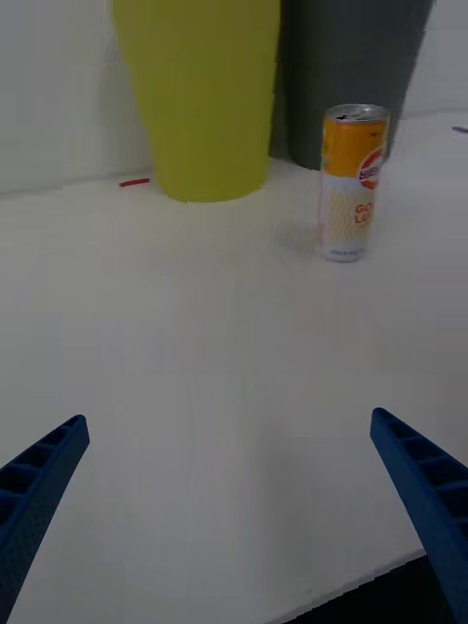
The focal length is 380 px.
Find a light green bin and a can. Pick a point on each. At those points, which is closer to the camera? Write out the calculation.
Light green bin: at (205, 97), depth ≈ 42.0 cm
Can: at (354, 184), depth ≈ 32.6 cm
Comparison: 32.6 < 42.0
Closer to the camera: can
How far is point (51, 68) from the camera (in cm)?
49.8
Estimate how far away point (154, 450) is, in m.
0.243
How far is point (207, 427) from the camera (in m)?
0.253
